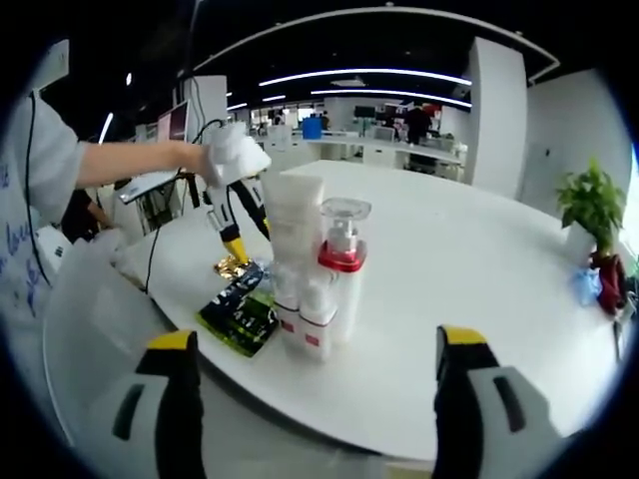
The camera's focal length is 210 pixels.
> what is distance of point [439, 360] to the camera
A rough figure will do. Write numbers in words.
Eight centimetres.
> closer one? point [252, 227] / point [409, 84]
Point [252, 227].
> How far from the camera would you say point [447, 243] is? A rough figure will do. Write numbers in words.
Forty-one centimetres.
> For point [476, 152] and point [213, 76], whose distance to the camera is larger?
Point [213, 76].
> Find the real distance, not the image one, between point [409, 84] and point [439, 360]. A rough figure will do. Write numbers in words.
Five hundred seventy-nine centimetres.
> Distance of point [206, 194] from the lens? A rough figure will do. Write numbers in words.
Twenty-six centimetres.
